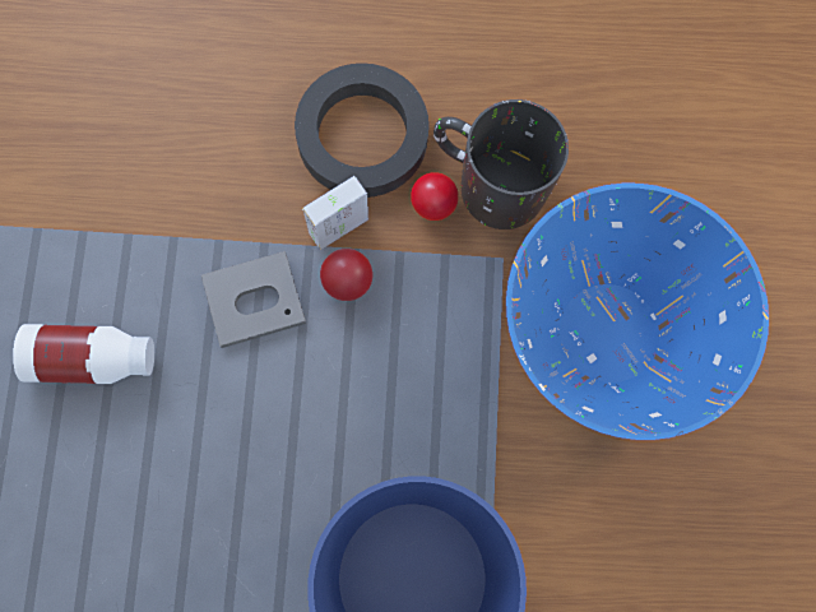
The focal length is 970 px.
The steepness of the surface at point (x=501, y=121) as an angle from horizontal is 89 deg.
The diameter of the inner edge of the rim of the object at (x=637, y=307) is 18.5cm.
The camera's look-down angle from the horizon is 77 deg.
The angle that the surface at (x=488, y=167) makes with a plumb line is 90 deg.
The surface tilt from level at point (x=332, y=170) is 0 deg.
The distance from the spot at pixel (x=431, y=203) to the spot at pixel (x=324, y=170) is 9.5cm.
